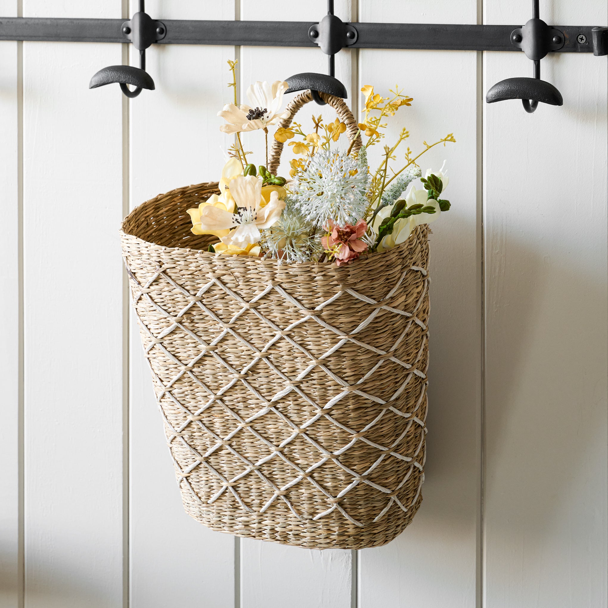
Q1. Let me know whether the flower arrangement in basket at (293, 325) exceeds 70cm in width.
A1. no

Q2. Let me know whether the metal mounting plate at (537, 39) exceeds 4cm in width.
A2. yes

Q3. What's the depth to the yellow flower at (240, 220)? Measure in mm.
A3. roughly 828mm

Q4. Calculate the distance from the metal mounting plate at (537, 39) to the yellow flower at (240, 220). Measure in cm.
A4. roughly 46.5cm

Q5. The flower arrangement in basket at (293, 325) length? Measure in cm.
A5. roughly 48.6cm

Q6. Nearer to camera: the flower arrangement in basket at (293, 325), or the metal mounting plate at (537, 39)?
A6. the flower arrangement in basket

